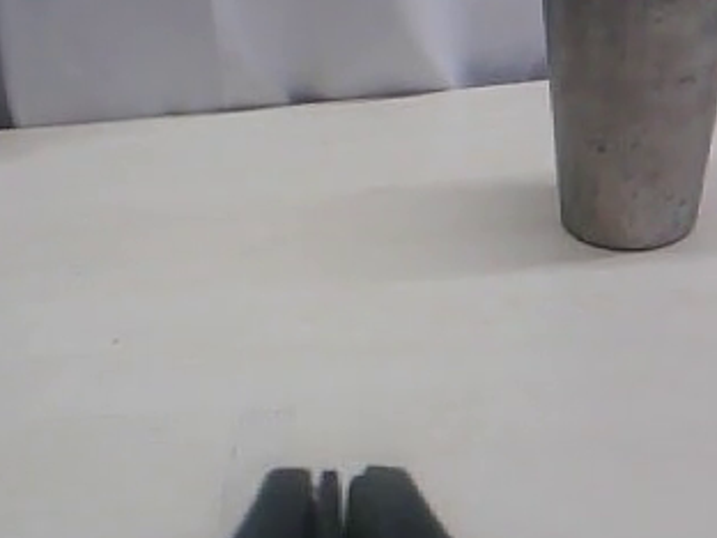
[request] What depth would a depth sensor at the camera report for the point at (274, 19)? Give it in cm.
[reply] 66.8 centimeters.
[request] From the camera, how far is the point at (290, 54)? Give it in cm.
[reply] 67.9 centimeters.
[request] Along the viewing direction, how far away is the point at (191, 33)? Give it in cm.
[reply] 67.4 centimeters.
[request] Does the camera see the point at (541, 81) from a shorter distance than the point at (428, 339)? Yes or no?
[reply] No.
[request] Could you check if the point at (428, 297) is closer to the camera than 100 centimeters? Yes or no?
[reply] Yes.
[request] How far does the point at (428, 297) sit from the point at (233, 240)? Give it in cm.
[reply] 11.5 centimeters.
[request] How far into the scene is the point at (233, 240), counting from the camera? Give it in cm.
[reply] 55.8 centimeters.
